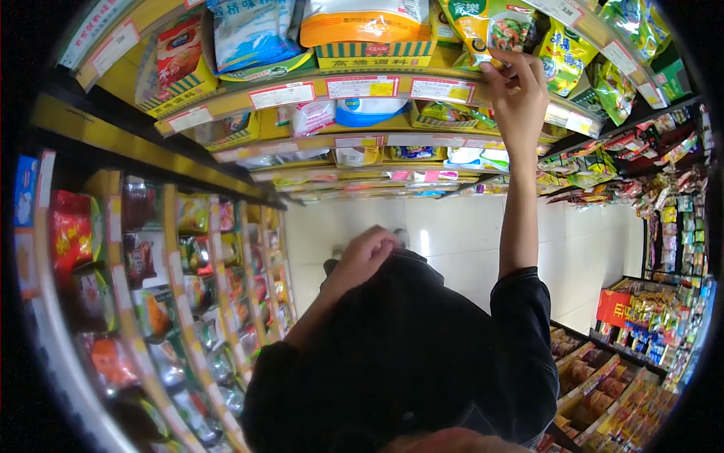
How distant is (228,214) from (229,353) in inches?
21.15

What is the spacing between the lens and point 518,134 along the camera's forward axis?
0.226 m

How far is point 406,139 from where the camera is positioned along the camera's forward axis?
0.463 meters

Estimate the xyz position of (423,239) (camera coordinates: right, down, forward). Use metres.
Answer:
(0.969, 0.311, 4.057)

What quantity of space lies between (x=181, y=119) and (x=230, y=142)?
150 millimetres

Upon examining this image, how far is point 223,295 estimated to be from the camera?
25.62 inches

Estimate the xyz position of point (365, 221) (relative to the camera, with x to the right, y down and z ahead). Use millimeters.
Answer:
(-25, -2, 1479)

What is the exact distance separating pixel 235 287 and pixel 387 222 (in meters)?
1.002

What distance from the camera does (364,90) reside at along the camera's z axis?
273 mm

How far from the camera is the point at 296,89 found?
256 millimetres

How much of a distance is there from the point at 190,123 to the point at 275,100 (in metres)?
0.155

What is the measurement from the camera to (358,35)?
0.169m

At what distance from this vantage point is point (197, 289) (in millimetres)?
557

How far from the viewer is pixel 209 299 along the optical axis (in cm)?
59.1

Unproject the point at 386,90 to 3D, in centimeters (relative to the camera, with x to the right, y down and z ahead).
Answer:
(2.3, -17.6, 27.4)

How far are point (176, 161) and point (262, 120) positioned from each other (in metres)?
0.507

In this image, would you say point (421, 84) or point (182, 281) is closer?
point (421, 84)

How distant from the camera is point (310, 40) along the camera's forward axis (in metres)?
0.168

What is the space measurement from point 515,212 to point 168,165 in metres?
0.956
